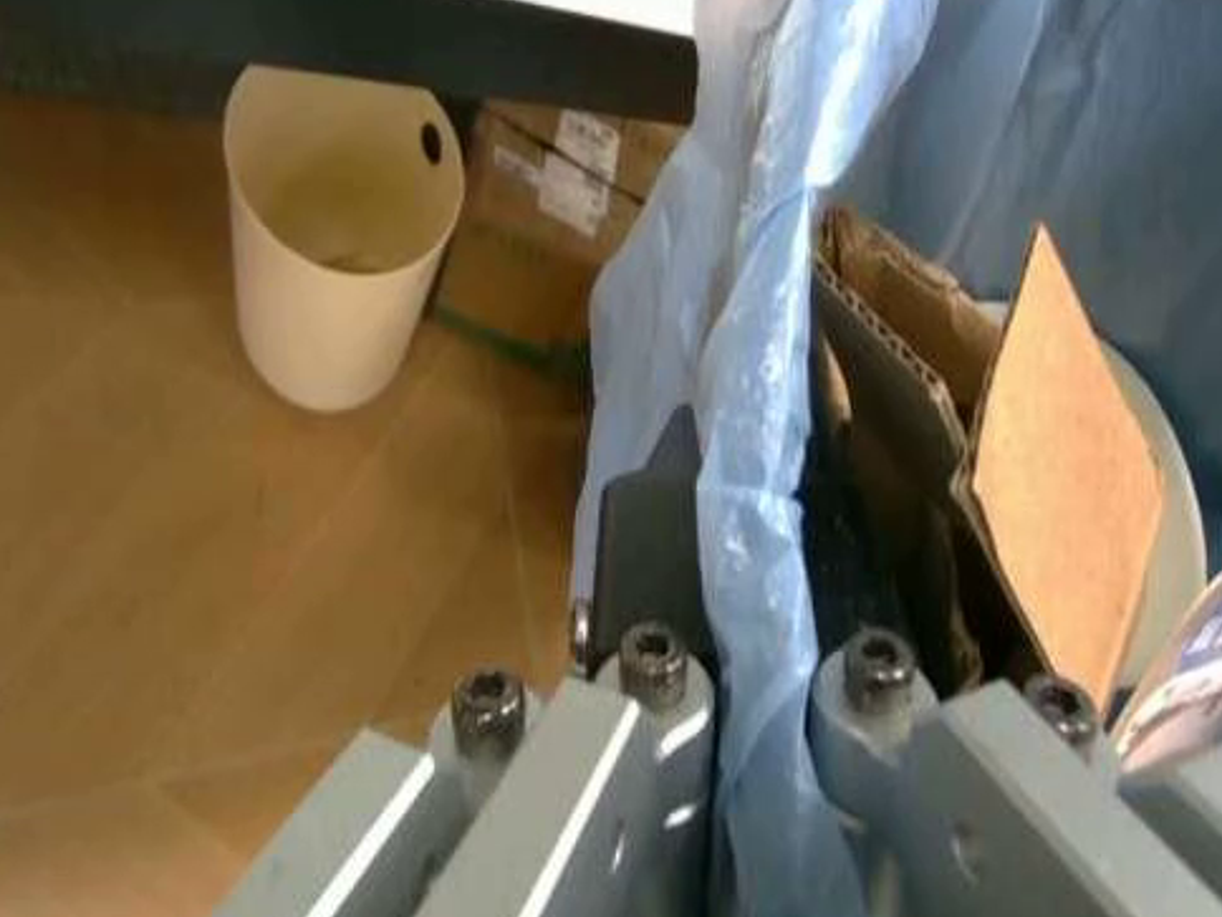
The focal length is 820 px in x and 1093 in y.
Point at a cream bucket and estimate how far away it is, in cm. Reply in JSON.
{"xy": [339, 226], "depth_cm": 97.4}
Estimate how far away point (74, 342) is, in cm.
85.8
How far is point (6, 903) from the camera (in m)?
0.686
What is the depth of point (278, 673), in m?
0.839
